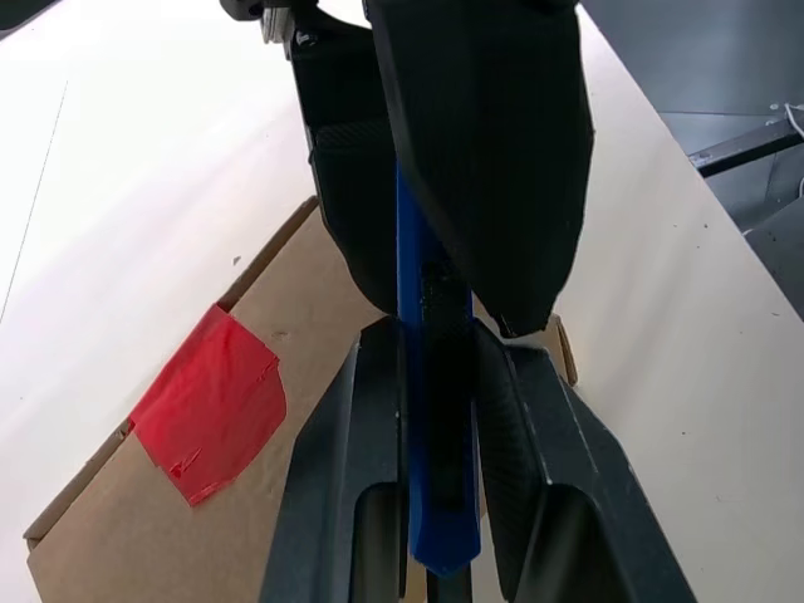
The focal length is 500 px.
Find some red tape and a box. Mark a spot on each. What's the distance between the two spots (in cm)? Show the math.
Red tape: at (210, 411), depth ≈ 13.8 cm
Box: at (121, 537), depth ≈ 13.3 cm
Gap across the image ≈ 4.0 cm
Depth gap = 13.8 - 13.3 = 0.5 cm
Total distance = √(gap across the image² + depth gap²) = √(4.0² + 0.5²) = 4.0 cm
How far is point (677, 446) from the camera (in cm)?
16.6
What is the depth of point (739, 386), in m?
0.168
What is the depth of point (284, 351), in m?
0.138
